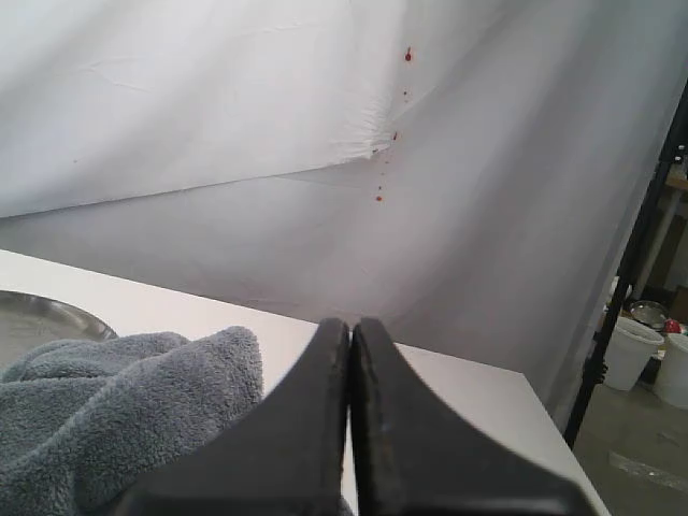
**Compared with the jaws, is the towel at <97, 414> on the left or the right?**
The answer is left.

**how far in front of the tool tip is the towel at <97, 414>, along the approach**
0.141 m.

